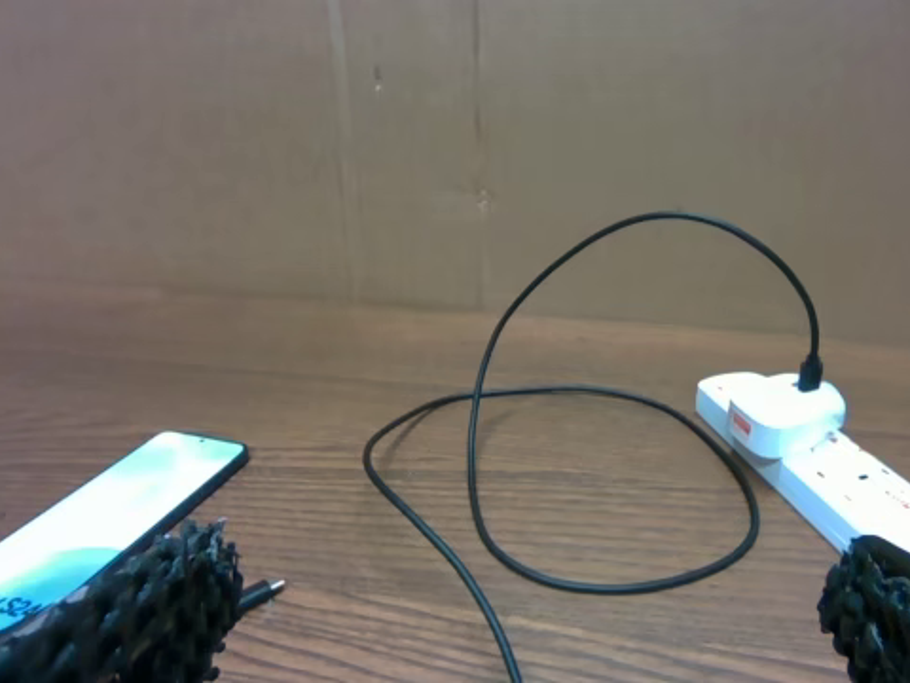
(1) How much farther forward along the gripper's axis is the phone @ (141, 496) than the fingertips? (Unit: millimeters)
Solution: 224 mm.
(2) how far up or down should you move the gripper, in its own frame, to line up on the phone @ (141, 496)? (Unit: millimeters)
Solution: Down by 170 mm.
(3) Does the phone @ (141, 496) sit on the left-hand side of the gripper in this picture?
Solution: Yes.
